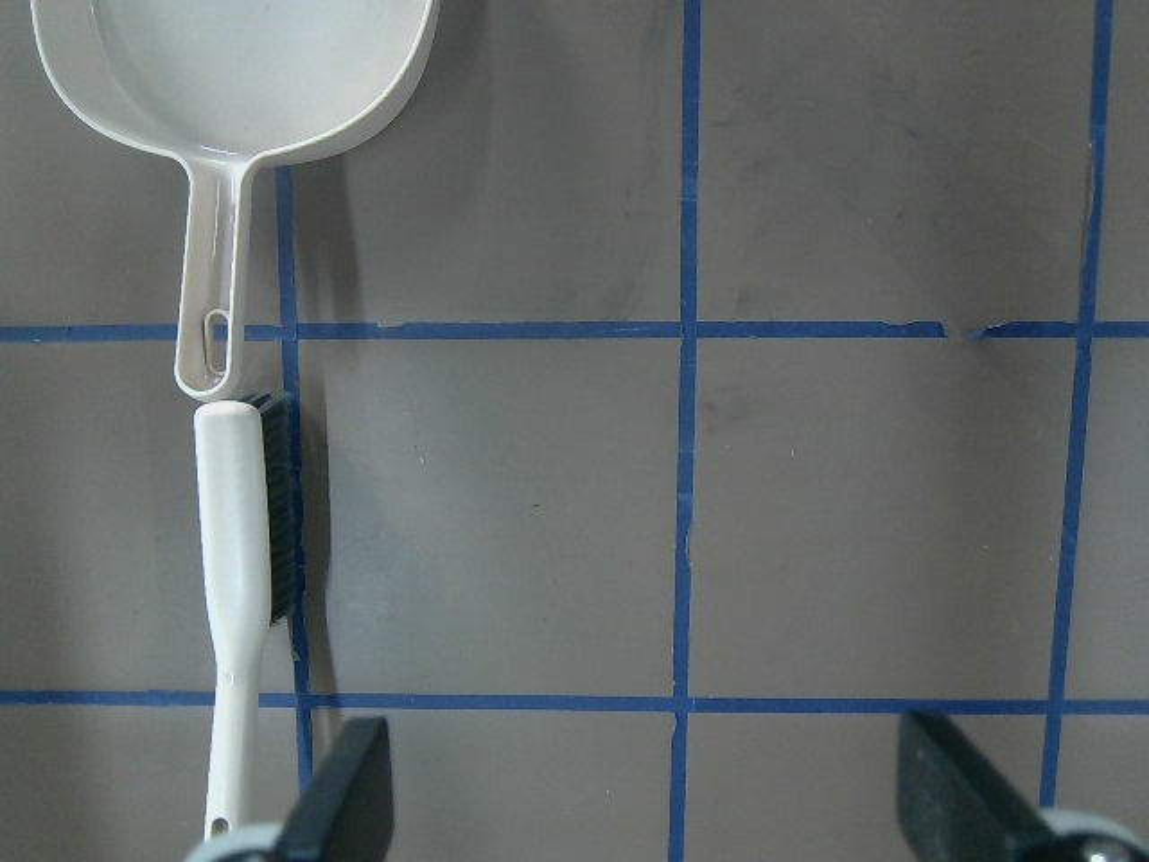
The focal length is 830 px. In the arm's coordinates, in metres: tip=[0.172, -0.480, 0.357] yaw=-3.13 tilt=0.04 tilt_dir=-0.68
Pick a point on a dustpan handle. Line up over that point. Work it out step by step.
Dustpan handle: at (209, 358)
Where the gripper would land: (619, 487)
Error right in the image ~ -0.235 m
Error up in the image ~ 0.083 m
Image right, in the arm's axes = (cos(yaw), sin(yaw)) = (cos(-3.13), sin(-3.13)) = (-1.000, -0.012)
Image up, in the arm's axes = (-sin(yaw), cos(yaw)) = (0.012, -1.000)
Move = error right * image right + error up * image up = -0.235 * (-1.000, -0.012) + 0.083 * (0.012, -1.000) = (0.236, -0.080) m
Goal = tip + move = (0.172, -0.480) + (0.236, -0.080) = (0.408, -0.560) m
Distance to move = sqrt(0.236**2 + (-0.080)**2) = 0.249 m
Lined up to begin with (within 0.02 m)? 0.249 >= 0.02, so no
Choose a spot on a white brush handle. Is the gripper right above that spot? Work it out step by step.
White brush handle: at (228, 426)
Where the gripper would land: (619, 487)
Error right in the image ~ -0.217 m
Error up in the image ~ 0.045 m
Image right, in the arm's axes = (cos(yaw), sin(yaw)) = (cos(-3.13), sin(-3.13)) = (-1.000, -0.012)
Image up, in the arm's axes = (-sin(yaw), cos(yaw)) = (0.012, -1.000)
Move = error right * image right + error up * image up = -0.217 * (-1.000, -0.012) + 0.045 * (0.012, -1.000) = (0.218, -0.042) m
Goal = tip + move = (0.172, -0.480) + (0.218, -0.042) = (0.390, -0.522) m
Distance to move = sqrt(0.218**2 + (-0.042)**2) = 0.222 m
Lined up (within 0.02 m)? 0.222 >= 0.02, so no
